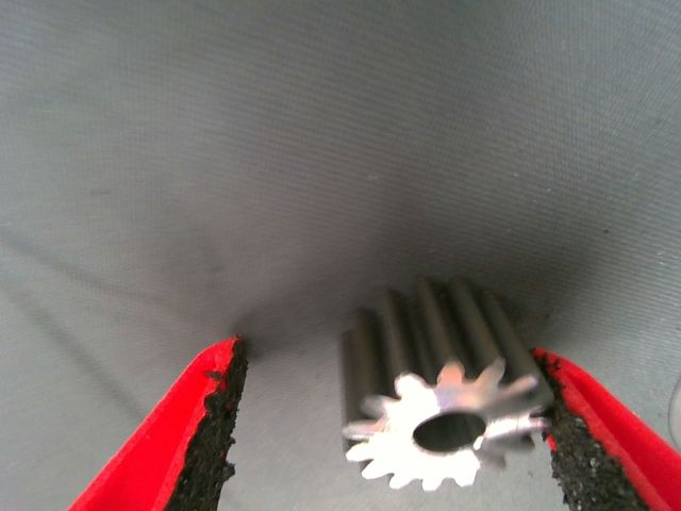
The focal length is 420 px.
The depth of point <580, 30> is 3 in.
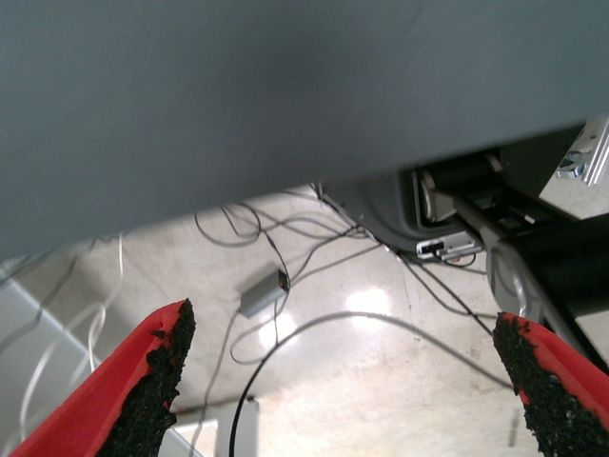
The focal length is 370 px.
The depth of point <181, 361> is 3 in.
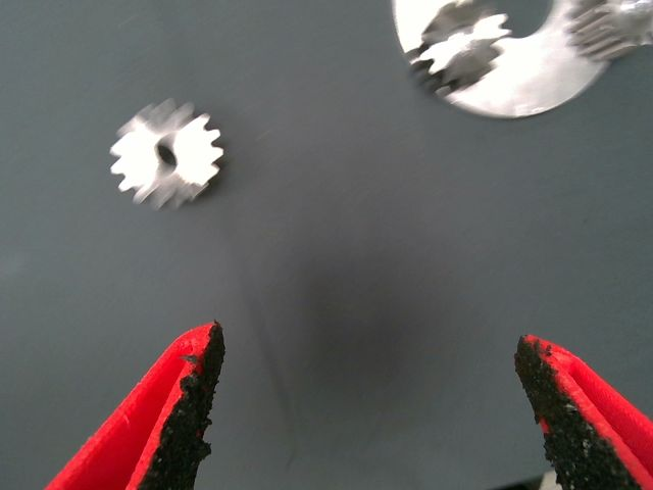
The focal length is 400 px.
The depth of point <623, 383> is 11 in.
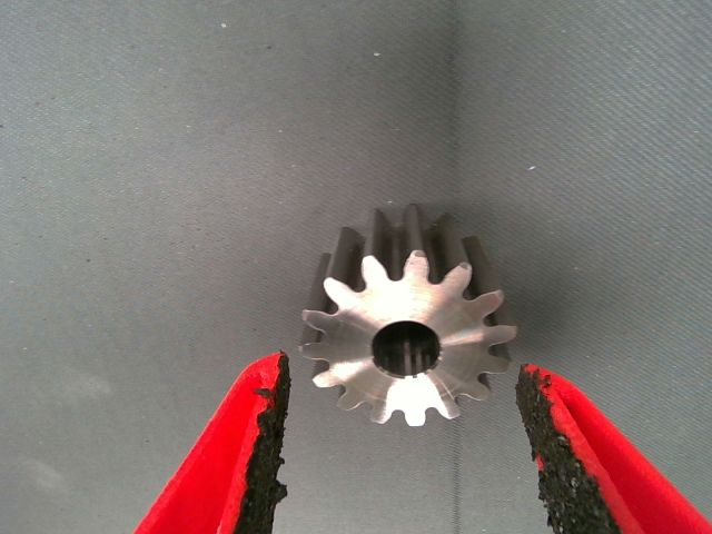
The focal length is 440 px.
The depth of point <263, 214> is 5 in.
